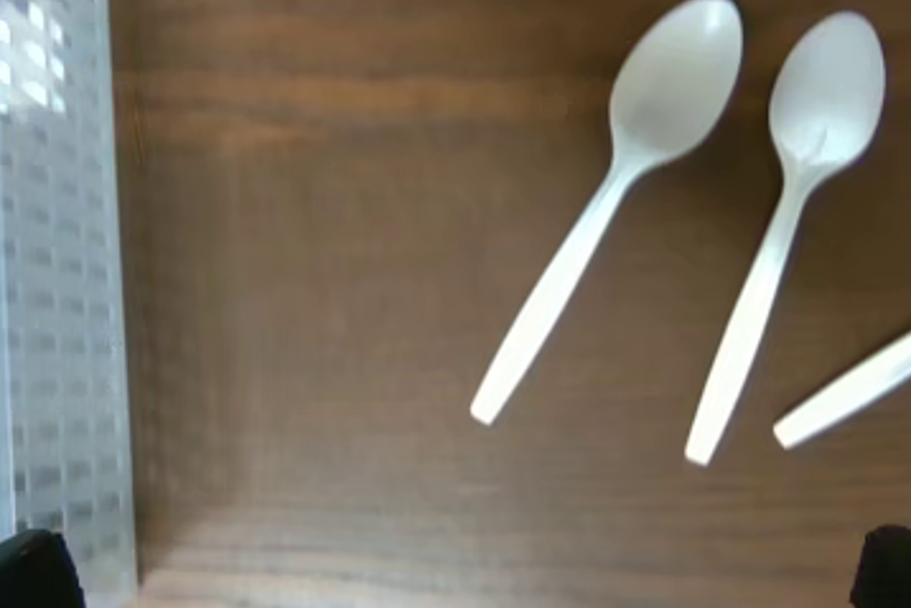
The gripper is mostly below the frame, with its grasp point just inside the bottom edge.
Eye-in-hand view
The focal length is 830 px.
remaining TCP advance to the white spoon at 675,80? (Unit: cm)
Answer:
22.1
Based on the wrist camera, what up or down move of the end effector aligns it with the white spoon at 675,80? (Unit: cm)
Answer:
2.0 up
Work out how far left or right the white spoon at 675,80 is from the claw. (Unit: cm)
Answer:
7.7 right
